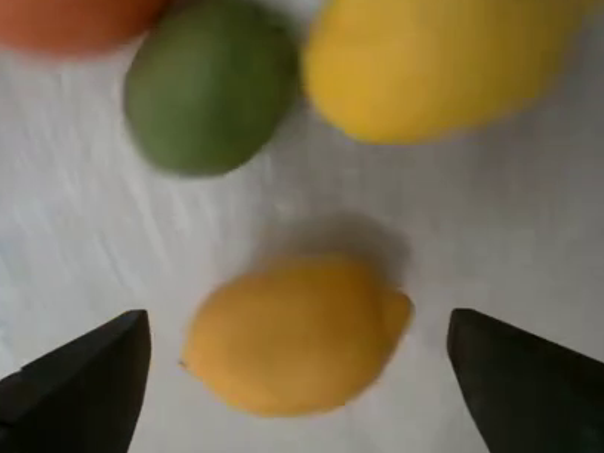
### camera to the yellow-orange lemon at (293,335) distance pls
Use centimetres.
13

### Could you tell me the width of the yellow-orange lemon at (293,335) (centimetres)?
6

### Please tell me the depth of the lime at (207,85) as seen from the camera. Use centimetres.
12

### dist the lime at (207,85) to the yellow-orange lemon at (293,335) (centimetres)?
7

